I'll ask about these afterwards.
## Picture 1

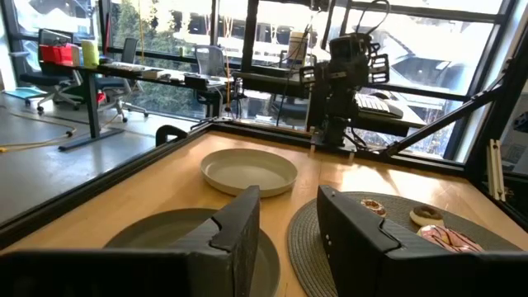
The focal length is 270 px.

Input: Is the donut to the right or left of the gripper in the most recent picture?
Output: Right.
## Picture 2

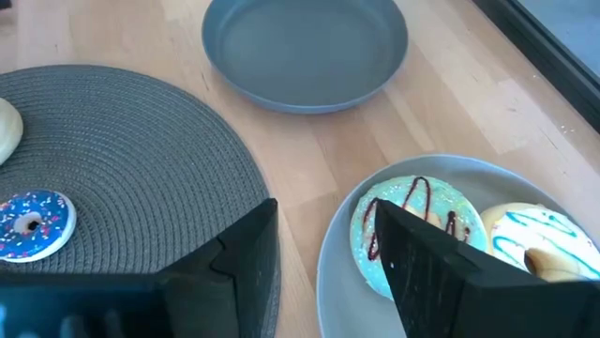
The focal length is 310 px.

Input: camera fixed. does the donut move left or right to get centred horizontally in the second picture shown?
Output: Right.
